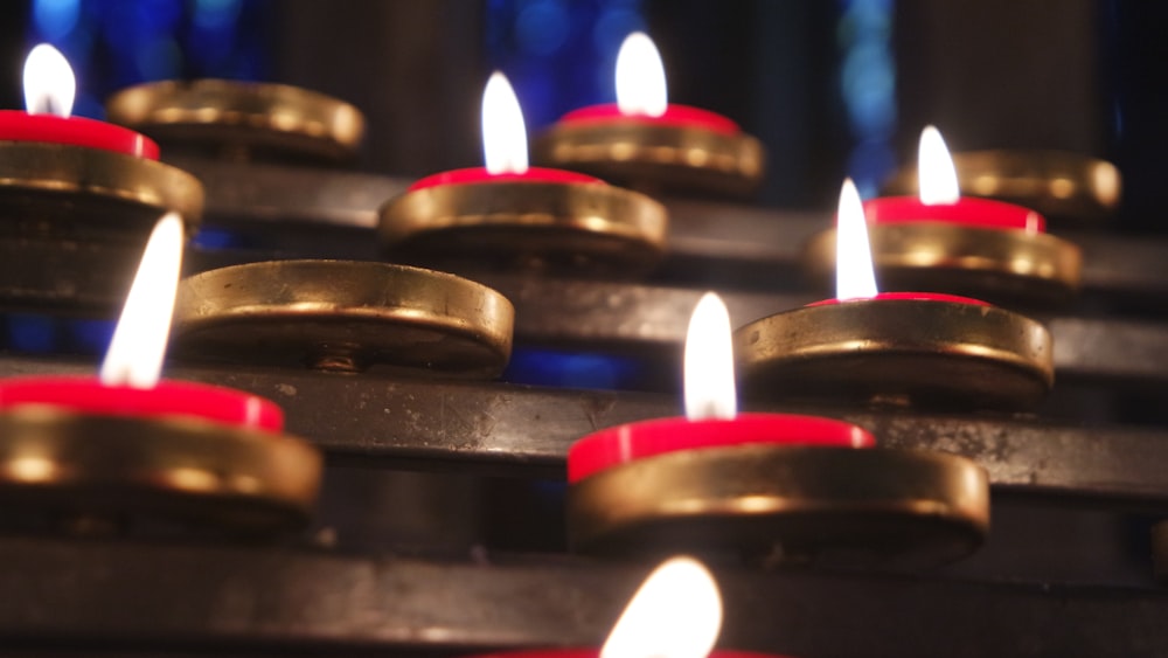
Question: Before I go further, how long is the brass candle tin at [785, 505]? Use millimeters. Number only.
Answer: 59

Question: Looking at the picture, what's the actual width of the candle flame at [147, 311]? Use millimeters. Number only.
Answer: 6

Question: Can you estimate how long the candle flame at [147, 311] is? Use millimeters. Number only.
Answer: 25

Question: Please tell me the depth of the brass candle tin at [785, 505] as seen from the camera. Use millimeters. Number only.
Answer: 326

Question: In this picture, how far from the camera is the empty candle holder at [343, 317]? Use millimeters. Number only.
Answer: 372

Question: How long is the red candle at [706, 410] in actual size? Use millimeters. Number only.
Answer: 43

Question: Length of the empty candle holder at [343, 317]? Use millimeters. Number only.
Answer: 54

